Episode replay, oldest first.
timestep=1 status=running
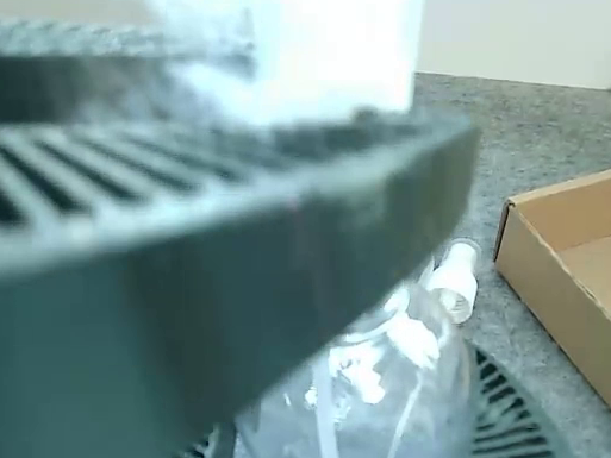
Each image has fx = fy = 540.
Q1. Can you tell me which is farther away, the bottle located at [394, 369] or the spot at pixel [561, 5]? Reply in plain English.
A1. In terms of distance to the camera, between the bottle located at [394, 369] and the spot at pixel [561, 5] the larger belongs to the spot at pixel [561, 5].

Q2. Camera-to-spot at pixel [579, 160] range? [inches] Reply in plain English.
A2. Seen from the camera, the spot at pixel [579, 160] lies at a depth of 13.3 inches.

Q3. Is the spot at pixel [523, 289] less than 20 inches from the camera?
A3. yes

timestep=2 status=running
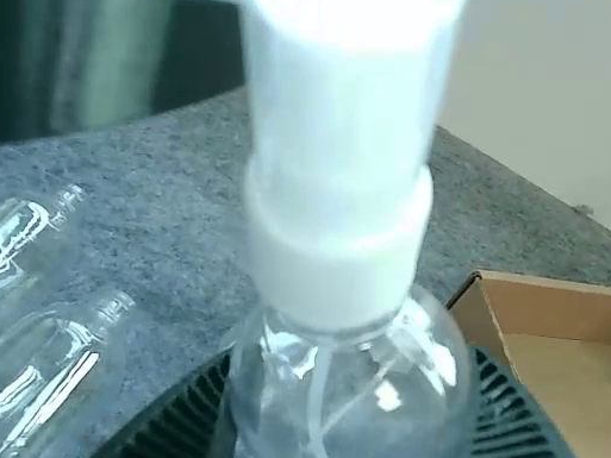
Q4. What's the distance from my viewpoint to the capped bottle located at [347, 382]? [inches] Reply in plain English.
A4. The camera is separated from the capped bottle located at [347, 382] by 3.5 inches.

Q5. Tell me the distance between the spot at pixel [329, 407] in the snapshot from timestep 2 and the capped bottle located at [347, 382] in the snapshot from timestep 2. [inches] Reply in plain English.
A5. As the crow flies, the spot at pixel [329, 407] in the snapshot from timestep 2 to the capped bottle located at [347, 382] in the snapshot from timestep 2 is 0.2 inches.

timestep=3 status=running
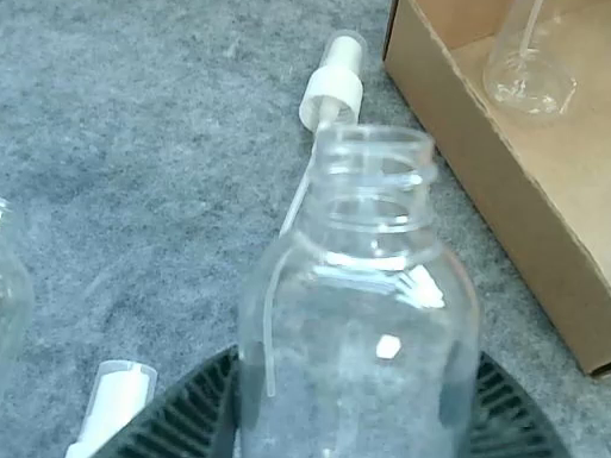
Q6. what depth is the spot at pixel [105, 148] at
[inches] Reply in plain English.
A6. The spot at pixel [105, 148] lies at roughly 8.4 inches from the camera.

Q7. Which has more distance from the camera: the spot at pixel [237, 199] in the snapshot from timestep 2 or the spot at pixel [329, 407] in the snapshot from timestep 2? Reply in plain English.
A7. Of the spot at pixel [329, 407] in the snapshot from timestep 2 and the spot at pixel [237, 199] in the snapshot from timestep 2, the one farther from the camera is the spot at pixel [237, 199] in the snapshot from timestep 2.

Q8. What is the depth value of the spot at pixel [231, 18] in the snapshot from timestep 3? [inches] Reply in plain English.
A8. The spot at pixel [231, 18] in the snapshot from timestep 3 is at a depth of 9.9 inches.

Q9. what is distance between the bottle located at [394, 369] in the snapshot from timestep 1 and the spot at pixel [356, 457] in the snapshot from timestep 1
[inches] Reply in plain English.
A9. The estimated distance from the spot at pixel [356, 457] in the snapshot from timestep 1 to the bottle located at [394, 369] in the snapshot from timestep 1 is 0.7 inches.

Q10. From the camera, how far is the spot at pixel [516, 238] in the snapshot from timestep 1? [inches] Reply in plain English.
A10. The camera sees the spot at pixel [516, 238] in the snapshot from timestep 1 at a depth of 9.6 inches.

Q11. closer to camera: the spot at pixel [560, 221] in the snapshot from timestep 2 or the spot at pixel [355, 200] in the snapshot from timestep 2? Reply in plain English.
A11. Checking the spot at pixel [560, 221] in the snapshot from timestep 2 against the spot at pixel [355, 200] in the snapshot from timestep 2, the one with less depth is the spot at pixel [355, 200] in the snapshot from timestep 2.

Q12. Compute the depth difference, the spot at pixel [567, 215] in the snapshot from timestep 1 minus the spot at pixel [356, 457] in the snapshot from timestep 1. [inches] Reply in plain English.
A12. The range offset of the spot at pixel [567, 215] in the snapshot from timestep 1 beyond the spot at pixel [356, 457] in the snapshot from timestep 1 is 6.6 inches.

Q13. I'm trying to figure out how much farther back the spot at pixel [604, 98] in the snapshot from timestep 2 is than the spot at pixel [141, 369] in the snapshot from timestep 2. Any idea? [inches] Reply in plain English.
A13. The extra depth of the spot at pixel [604, 98] in the snapshot from timestep 2 over the spot at pixel [141, 369] in the snapshot from timestep 2 is 6.9 inches.

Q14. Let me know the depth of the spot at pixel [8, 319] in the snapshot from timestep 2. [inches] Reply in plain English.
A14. The z-distance from the camera to the spot at pixel [8, 319] in the snapshot from timestep 2 is 8.3 inches.

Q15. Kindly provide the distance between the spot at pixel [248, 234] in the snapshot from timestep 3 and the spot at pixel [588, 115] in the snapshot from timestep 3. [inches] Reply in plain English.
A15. Straight-line distance, the spot at pixel [248, 234] in the snapshot from timestep 3 to the spot at pixel [588, 115] in the snapshot from timestep 3: 5.9 inches.

